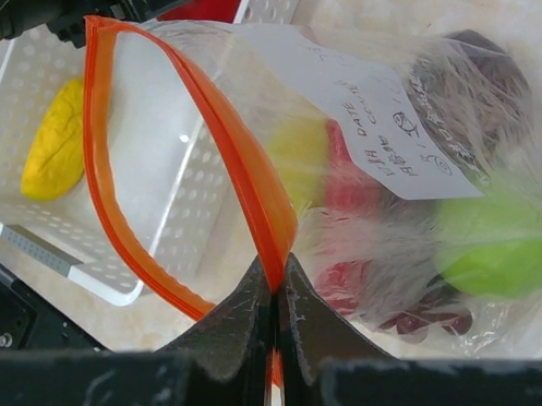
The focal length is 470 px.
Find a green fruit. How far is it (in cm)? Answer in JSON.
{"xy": [521, 264], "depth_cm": 26.0}
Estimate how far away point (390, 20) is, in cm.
36.2
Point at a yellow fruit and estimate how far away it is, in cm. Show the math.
Pixel: (52, 171)
Edge pixels: (44, 200), (81, 79)
Size in the image = sqrt((81 - 44)^2 + (200 - 79)^2) = 127 px
True size ≈ 11.4 cm
Depth = focal length * true size / size in the image = 470 * 11.4 / 127 = 42.2 cm
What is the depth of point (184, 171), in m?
0.318
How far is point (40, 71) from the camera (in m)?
0.418
